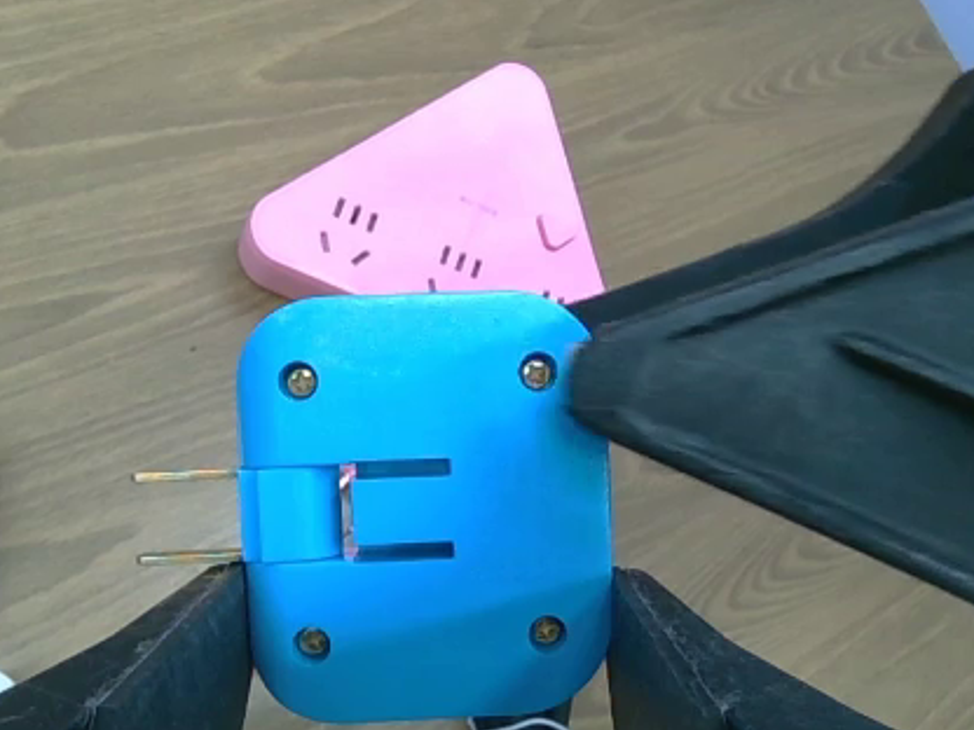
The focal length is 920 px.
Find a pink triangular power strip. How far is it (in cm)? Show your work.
Position in the image: (439, 239)
Edge pixels: (244, 269), (570, 173)
Size in the image = sqrt((570 - 244)^2 + (269 - 173)^2) = 340 px
True size ≈ 13.0 cm
Distance = focal length * true size / size in the image = 920 * 13.0 / 340 = 35.2 cm
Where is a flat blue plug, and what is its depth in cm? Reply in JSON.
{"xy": [427, 508], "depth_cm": 13.5}
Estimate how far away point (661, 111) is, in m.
0.451
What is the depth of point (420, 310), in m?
0.133
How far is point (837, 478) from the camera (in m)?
0.118
